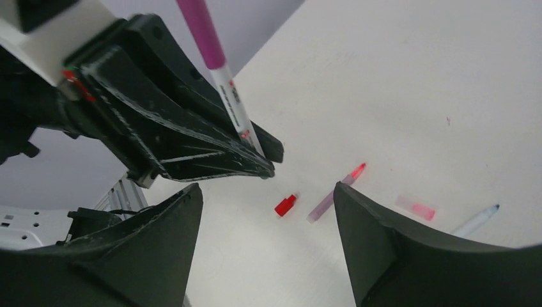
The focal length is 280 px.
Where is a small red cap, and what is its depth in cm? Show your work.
Pixel: (285, 206)
Endpoints: (277, 213), (295, 195)
Apparent size = sqrt((295 - 277)**2 + (213 - 195)**2) = 25 px
True size ~ 3.6 cm
Distance from the camera = focal length * true size / apparent size = 280 * 3.6 / 25 = 40.3 cm
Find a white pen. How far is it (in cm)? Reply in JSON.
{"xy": [477, 220], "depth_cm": 26.6}
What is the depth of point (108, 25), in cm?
16.5
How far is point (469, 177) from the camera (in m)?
0.292
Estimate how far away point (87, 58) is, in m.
0.144
